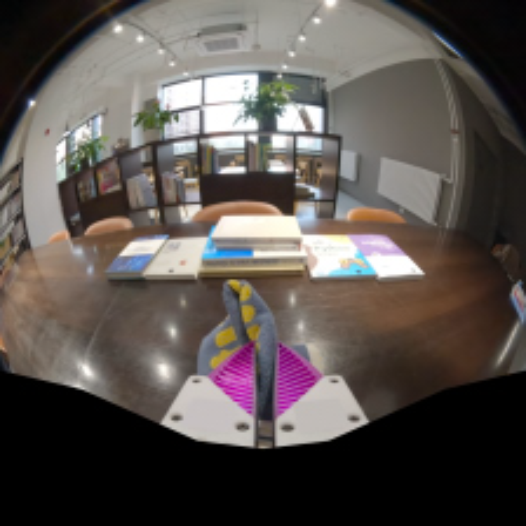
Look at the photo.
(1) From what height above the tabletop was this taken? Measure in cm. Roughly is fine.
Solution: 30 centimeters
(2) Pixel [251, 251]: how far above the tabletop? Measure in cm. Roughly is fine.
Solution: 5 centimeters
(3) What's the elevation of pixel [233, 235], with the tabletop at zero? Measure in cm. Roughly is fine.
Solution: 8 centimeters
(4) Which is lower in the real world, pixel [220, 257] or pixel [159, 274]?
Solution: Pixel [159, 274]
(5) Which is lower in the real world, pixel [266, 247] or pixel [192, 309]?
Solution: Pixel [192, 309]
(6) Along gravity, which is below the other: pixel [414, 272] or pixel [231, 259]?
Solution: Pixel [414, 272]
